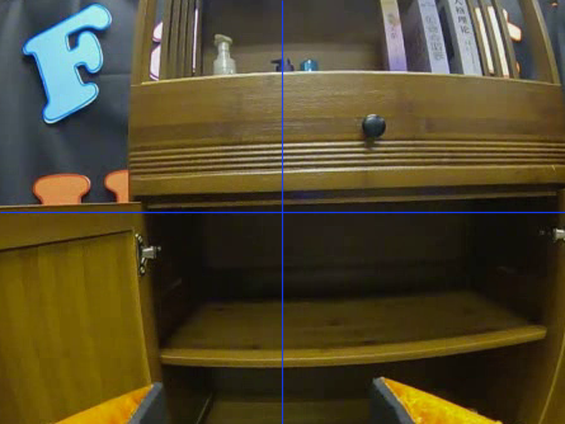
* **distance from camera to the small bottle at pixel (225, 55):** 71.9 cm.
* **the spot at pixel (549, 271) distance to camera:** 44.2 cm.
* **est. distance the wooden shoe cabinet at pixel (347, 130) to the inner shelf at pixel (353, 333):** 30.5 cm.
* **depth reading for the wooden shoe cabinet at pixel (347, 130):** 41.9 cm.
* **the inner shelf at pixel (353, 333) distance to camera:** 52.4 cm.
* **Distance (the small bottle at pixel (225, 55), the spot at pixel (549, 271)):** 68.2 cm.
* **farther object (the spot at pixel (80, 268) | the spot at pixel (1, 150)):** The spot at pixel (1, 150).
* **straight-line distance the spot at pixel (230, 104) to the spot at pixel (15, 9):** 96.7 cm.
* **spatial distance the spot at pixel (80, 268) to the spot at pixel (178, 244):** 28.1 cm.
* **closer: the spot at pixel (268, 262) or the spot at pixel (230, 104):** The spot at pixel (230, 104).
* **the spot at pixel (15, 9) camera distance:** 83.6 cm.
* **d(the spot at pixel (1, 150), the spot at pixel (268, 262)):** 72.4 cm.
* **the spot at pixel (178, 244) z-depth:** 59.2 cm.
